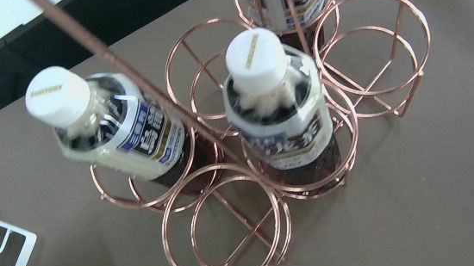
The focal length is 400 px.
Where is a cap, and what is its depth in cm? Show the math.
Location: (58, 94)
Opposite edges: (30, 83), (84, 110)
Size in the image = sqrt((84 - 30)^2 + (110 - 83)^2) = 60 px
Real size: about 3.9 cm
Depth = focal length * real size / size in the image = 400 * 3.9 / 60 = 26.0 cm
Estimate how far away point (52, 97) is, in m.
0.250
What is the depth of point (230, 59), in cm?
24.8
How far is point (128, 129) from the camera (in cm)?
28.0
